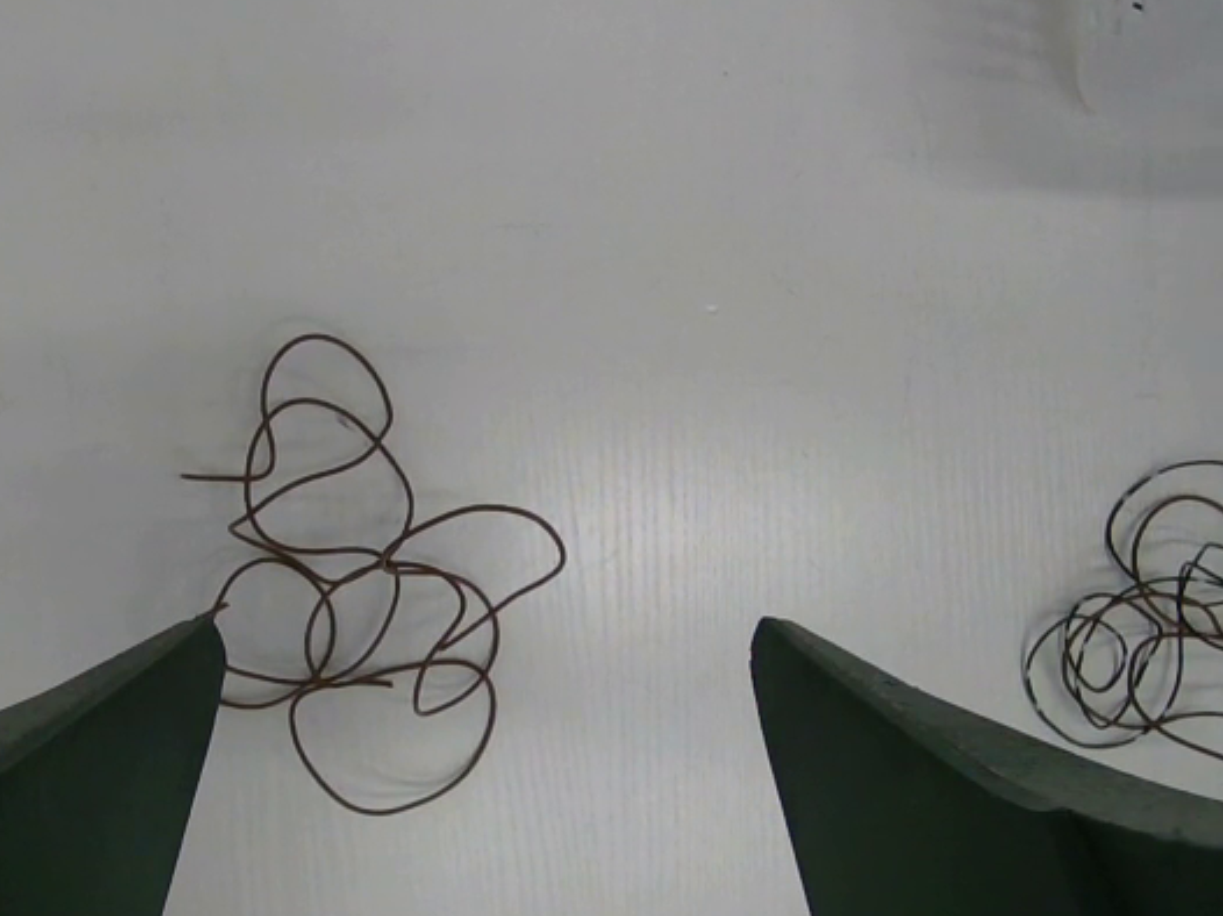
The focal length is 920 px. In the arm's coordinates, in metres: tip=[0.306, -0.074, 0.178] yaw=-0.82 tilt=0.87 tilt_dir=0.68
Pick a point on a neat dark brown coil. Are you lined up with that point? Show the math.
Neat dark brown coil: at (475, 624)
Going straight down, the gripper lands at: (452, 575)
Offset right in the picture ≈ 0.008 m
Offset up in the picture ≈ -0.017 m
Picture right, in the arm's axes = (cos(yaw), sin(yaw)) = (cos(-0.82), sin(-0.82)) = (0.682, -0.731)
Picture up, in the arm's axes = (-sin(yaw), cos(yaw)) = (0.731, 0.682)
Move = offset right × picture right + offset up × picture up = 0.008 × (0.682, -0.731) + (-0.017) × (0.731, 0.682) = (-0.007, -0.017) m
New position = tip + move = (0.306, -0.074) + (-0.007, -0.017) = (0.299, -0.091) m
Distance to move = √((-0.007)² + (-0.017)²) = 0.018 m
Lined up (within 0.02 m)? 0.018 < 0.02, so yes
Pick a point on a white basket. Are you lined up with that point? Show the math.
White basket: at (1152, 19)
Going straight down, the gripper lands at: (452, 575)
Offset right in the picture ≈ 0.252 m
Offset up in the picture ≈ 0.200 m
Picture right, in the arm's axes = (cos(yaw), sin(yaw)) = (cos(-0.82), sin(-0.82)) = (0.682, -0.731)
Picture up, in the arm's axes = (-sin(yaw), cos(yaw)) = (0.731, 0.682)
Move = offset right × picture right + offset up × picture up = 0.252 × (0.682, -0.731) + 0.200 × (0.731, 0.682) = (0.318, -0.048) m
New position = tip + move = (0.306, -0.074) + (0.318, -0.048) = (0.624, -0.122) m
Distance to move = √(0.318² + (-0.048)²) = 0.322 m
Lined up (within 0.02 m)? 0.322 ≥ 0.02, so no
